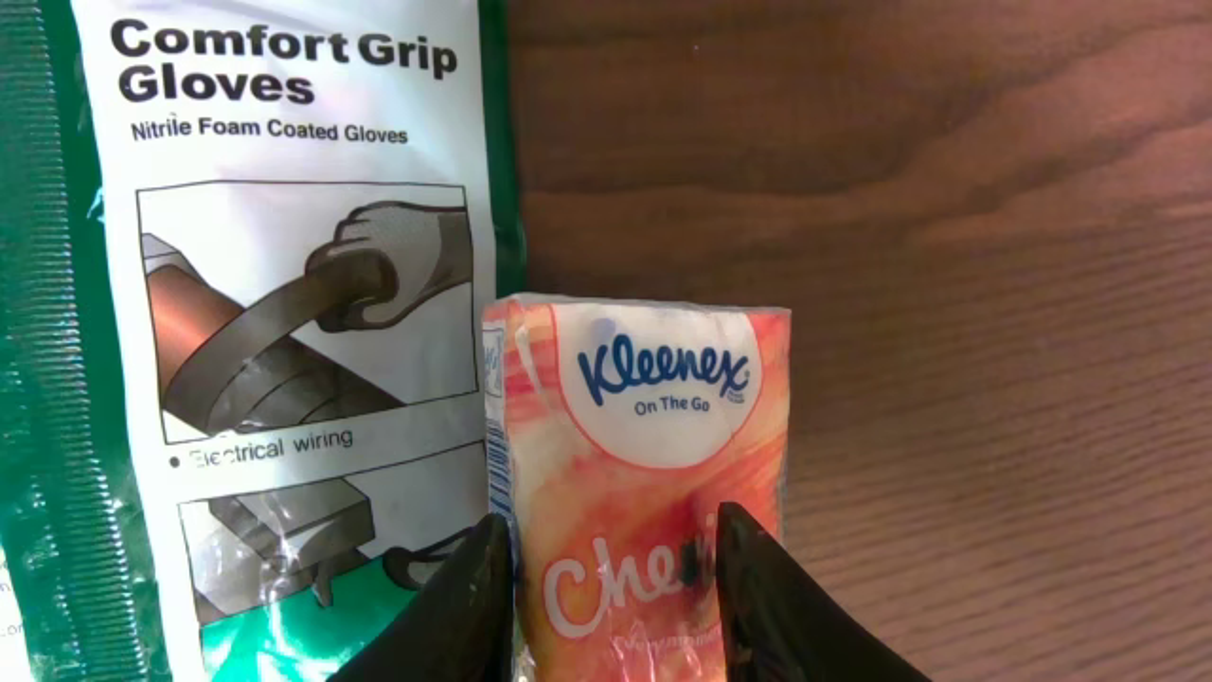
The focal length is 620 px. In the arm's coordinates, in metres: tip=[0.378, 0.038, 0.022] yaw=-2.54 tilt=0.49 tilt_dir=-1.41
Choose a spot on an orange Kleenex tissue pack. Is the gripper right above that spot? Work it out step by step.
Orange Kleenex tissue pack: at (637, 389)
Spot straight below the gripper: (598, 563)
Gap right in the image ~ 0.004 m
Gap up in the image ~ 0.027 m
Image right, in the arm's axes = (cos(yaw), sin(yaw)) = (cos(-2.54), sin(-2.54)) = (-0.824, -0.566)
Image up, in the arm's axes = (-sin(yaw), cos(yaw)) = (0.566, -0.824)
Move = gap right * image right + gap up * image up = 0.004 * (-0.824, -0.566) + 0.027 * (0.566, -0.824) = (0.012, -0.025) m
New position = tip + move = (0.378, 0.038) + (0.012, -0.025) = (0.390, 0.013) m
Distance to move = sqrt(0.012**2 + (-0.025)**2) = 0.028 m
Lined up (within 0.02 m)? 0.028 >= 0.02, so no
